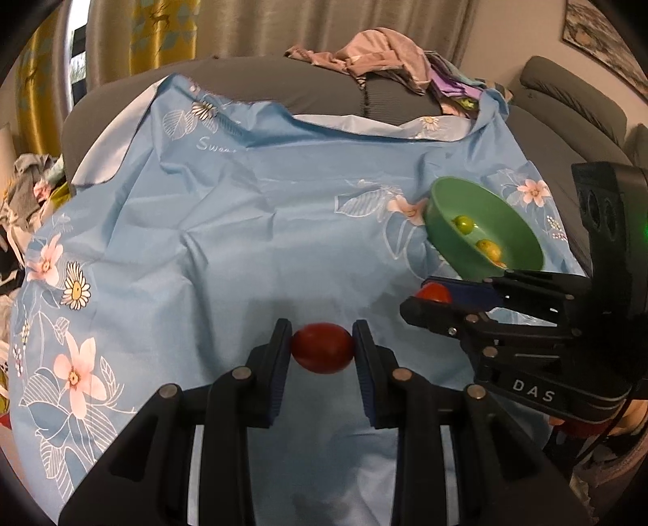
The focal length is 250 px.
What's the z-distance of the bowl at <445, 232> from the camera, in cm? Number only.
27
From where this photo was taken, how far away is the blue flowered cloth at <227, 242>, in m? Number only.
0.27
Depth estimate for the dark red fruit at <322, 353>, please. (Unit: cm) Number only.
11
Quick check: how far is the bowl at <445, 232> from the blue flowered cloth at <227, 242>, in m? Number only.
0.25
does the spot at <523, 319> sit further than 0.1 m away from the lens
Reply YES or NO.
YES
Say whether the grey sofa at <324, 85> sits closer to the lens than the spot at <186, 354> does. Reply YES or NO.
NO
